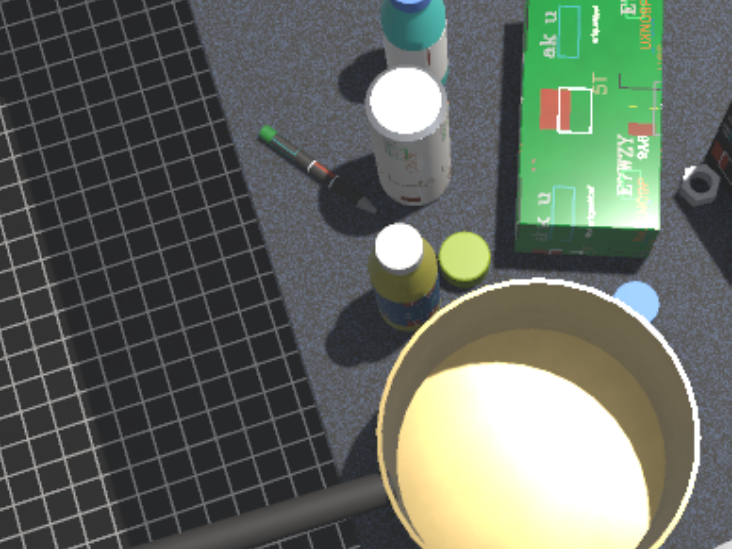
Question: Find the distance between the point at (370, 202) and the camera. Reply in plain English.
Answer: In camera coordinates, the point at (370, 202) has a depth of 981mm.

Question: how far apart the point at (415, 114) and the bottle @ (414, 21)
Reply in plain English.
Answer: From the point at (415, 114) to the bottle @ (414, 21) it is 78mm.

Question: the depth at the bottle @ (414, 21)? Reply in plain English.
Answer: Relative to the camera, the bottle @ (414, 21) sits at a depth of 894mm.

